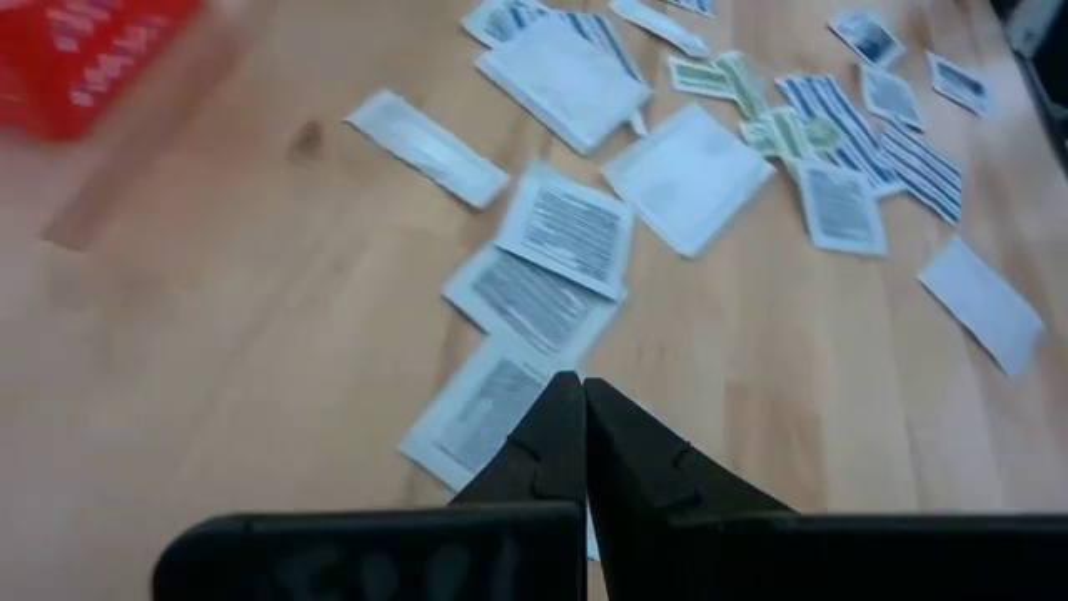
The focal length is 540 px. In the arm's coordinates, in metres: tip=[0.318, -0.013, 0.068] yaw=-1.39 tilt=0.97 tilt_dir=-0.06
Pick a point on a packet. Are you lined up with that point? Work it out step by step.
Packet: pixel (484, 401)
Going straight down, the gripper lands at: (504, 477)
Error right in the picture ~ -0.007 m
Error up in the picture ~ 0.022 m
Picture right, in the arm's axes = (cos(yaw), sin(yaw)) = (cos(-1.39), sin(-1.39)) = (0.180, -0.984)
Picture up, in the arm's axes = (-sin(yaw), cos(yaw)) = (0.984, 0.180)
Move = error right * picture right + error up * picture up = -0.007 * (0.180, -0.984) + 0.022 * (0.984, 0.180) = (0.020, 0.011) m
Goal = tip + move = (0.318, -0.013) + (0.020, 0.011) = (0.338, -0.002) m
Length of the move = sqrt(0.020**2 + 0.011**2) = 0.023 m
Lined up (within 0.02 m)? 0.023 >= 0.02, so no
